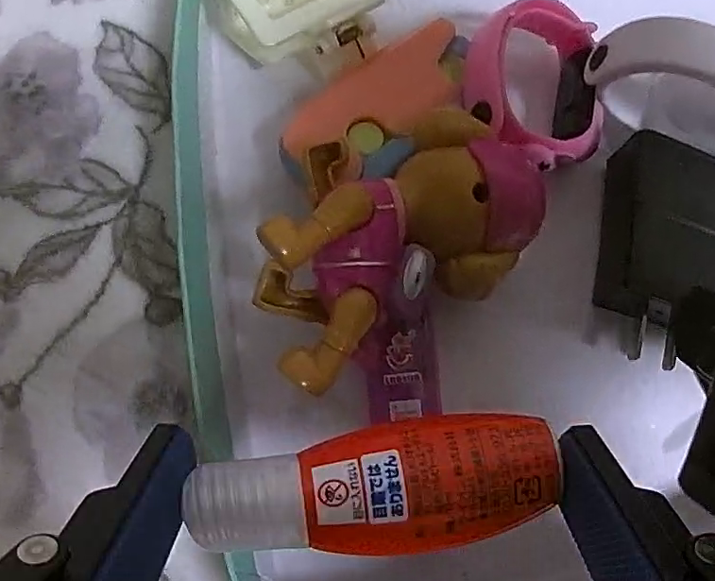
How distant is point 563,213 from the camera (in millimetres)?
176

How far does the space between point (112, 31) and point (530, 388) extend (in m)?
0.195

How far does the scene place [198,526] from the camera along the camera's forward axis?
0.344 feet

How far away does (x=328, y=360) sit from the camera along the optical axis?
127mm

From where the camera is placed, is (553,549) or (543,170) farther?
(543,170)

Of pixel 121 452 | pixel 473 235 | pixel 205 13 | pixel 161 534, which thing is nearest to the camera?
pixel 161 534

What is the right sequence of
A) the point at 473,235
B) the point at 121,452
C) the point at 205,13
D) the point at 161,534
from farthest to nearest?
the point at 205,13 → the point at 121,452 → the point at 473,235 → the point at 161,534

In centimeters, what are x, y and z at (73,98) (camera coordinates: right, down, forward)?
(-10.4, -6.9, 18.5)

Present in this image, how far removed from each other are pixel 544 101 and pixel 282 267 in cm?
11.7

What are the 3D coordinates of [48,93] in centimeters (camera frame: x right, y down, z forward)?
(-11.6, -7.3, 18.5)

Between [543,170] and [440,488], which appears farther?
[543,170]

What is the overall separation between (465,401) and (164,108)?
0.137 meters

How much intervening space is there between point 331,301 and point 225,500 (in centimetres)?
5.1

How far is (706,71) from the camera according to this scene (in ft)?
0.416

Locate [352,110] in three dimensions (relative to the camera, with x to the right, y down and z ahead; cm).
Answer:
(-0.1, -5.1, 15.9)

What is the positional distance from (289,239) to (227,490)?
54mm

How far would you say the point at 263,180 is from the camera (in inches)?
6.94

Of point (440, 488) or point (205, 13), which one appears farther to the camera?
point (205, 13)

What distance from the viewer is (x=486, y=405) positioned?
0.528 ft

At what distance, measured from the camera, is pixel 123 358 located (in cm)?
16.3

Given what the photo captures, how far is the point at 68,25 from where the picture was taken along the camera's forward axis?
0.194 meters

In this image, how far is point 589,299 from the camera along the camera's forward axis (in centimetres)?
16.9

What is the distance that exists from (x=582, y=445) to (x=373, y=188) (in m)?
0.074
